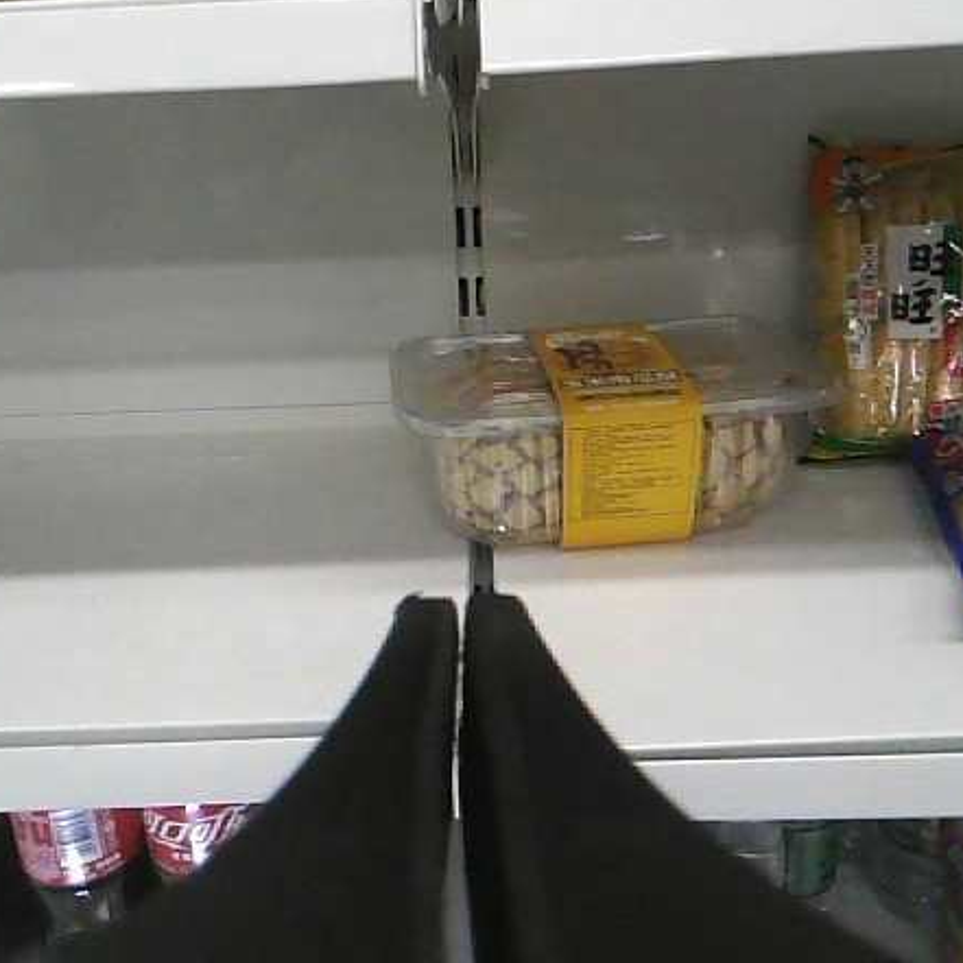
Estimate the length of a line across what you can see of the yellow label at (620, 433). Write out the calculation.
True size ≈ 7.0 cm
Edges: (564, 439), (699, 427)
Apparent size = √((699 - 564)² + (439 - 427)²) = 136 px
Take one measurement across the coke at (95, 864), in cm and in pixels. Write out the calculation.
True size ≈ 6.8 cm
Edges: (31, 879), (144, 854)
Apparent size = √((144 - 31)² + (879 - 854)²) = 116 px
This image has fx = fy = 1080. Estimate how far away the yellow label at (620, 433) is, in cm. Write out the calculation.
Distance = focal length × true size / apparent size = 1080 × 7.0 / 136 = 55.6 cm
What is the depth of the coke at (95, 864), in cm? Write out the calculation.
Distance = focal length × true size / apparent size = 1080 × 6.8 / 116 = 63.3 cm
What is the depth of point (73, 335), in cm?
76.8
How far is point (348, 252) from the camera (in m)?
0.741
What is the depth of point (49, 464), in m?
0.744
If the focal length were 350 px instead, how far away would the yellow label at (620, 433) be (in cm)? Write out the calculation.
Distance = focal length × true size / apparent size = 350 × 7.0 / 136 = 18.0 cm
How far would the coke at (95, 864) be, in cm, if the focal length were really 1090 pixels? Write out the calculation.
Distance = focal length × true size / apparent size = 1090 × 6.8 / 116 = 63.9 cm
